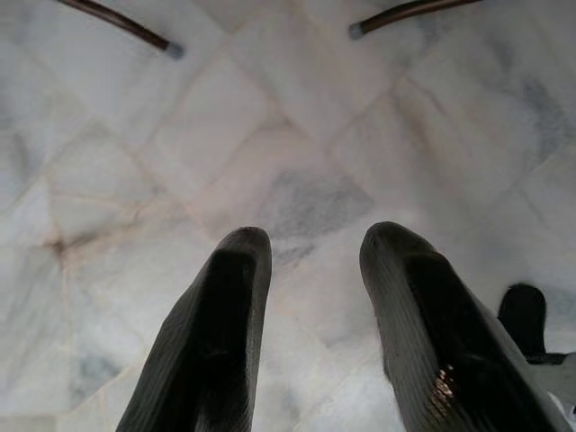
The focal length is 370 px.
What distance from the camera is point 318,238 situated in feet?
2.187

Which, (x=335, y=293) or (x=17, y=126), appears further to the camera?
(x=17, y=126)

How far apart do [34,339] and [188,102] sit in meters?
0.558

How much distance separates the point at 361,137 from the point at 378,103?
0.234 feet

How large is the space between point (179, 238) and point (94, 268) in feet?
0.600

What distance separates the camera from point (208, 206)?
687 mm

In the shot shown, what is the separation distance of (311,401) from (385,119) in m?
0.536

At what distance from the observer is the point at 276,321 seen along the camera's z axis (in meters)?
0.660

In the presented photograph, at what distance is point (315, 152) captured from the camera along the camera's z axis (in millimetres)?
676

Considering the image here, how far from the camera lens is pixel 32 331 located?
70.2 cm

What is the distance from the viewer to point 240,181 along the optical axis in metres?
0.684

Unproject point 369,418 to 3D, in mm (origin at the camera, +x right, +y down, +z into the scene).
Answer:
(135, 368, 641)

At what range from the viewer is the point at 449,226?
65.3 centimetres

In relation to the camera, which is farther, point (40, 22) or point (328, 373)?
point (40, 22)

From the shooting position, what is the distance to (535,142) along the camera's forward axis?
25.96 inches

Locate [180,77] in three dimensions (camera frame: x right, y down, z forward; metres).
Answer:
(-0.226, -0.271, 0.714)

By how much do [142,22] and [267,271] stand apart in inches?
33.46

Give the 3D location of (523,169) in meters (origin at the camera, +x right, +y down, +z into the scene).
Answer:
(0.418, -0.080, 0.653)

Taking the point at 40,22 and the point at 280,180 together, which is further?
the point at 40,22

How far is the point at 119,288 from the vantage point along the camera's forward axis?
69.3 cm

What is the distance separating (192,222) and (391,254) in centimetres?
64.6
